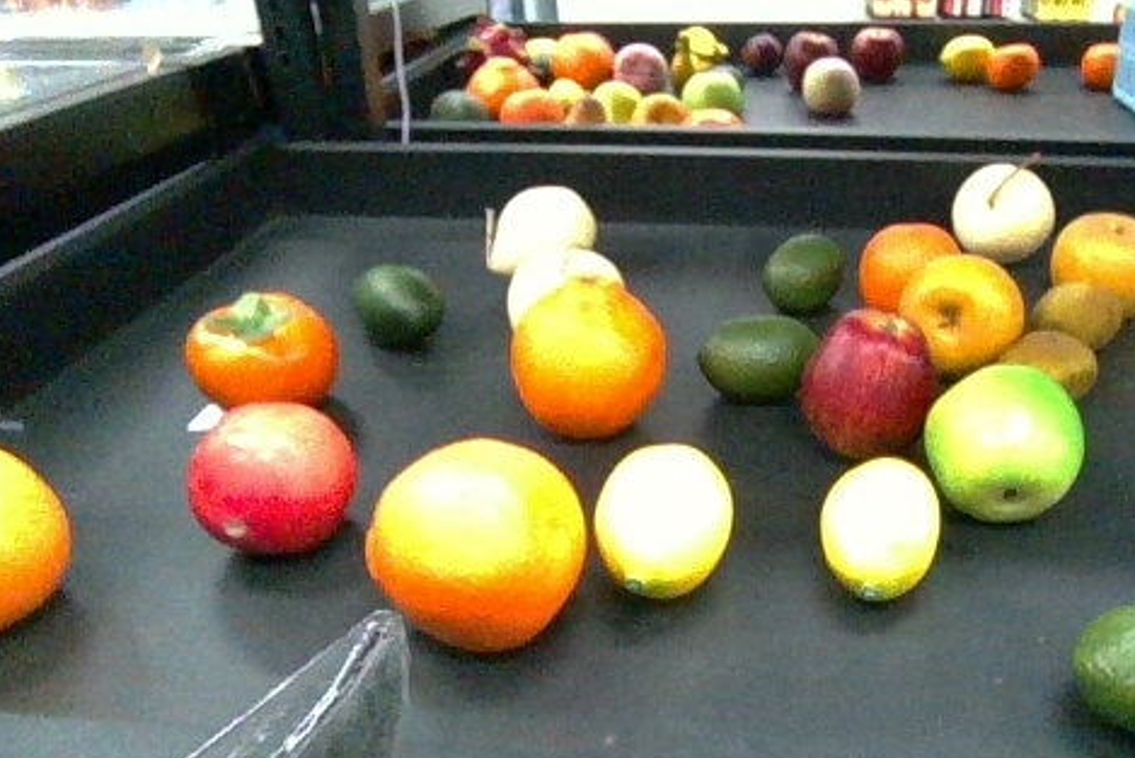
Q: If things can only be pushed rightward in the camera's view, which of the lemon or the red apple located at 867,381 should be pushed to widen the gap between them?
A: the red apple
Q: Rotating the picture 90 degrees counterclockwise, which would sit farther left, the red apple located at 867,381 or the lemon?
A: the red apple
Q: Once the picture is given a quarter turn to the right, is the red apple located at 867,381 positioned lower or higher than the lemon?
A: lower
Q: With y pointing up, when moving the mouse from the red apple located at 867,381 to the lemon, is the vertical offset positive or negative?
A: negative
